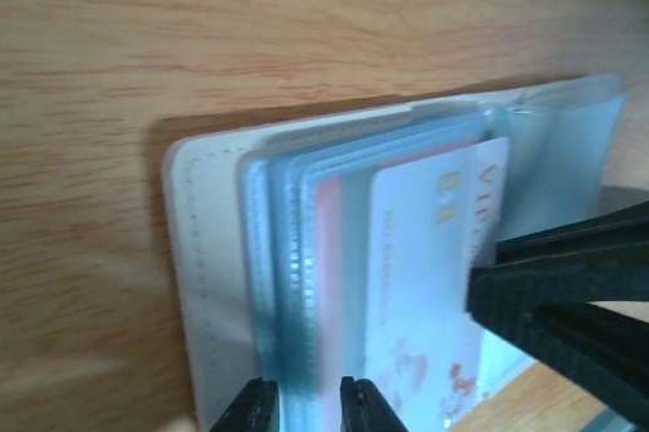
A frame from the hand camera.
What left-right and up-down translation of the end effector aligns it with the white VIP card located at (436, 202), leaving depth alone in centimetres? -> Right 2.8 centimeters; up 2.8 centimeters
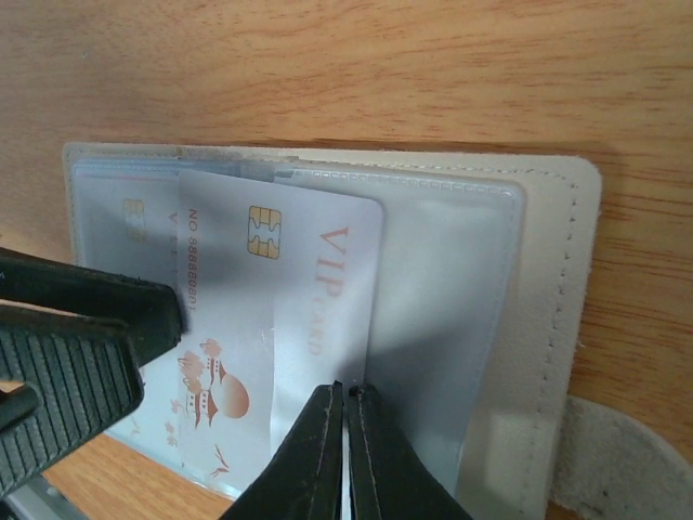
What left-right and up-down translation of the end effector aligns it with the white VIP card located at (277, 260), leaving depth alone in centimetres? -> Left 1.5 centimeters; up 3.0 centimeters
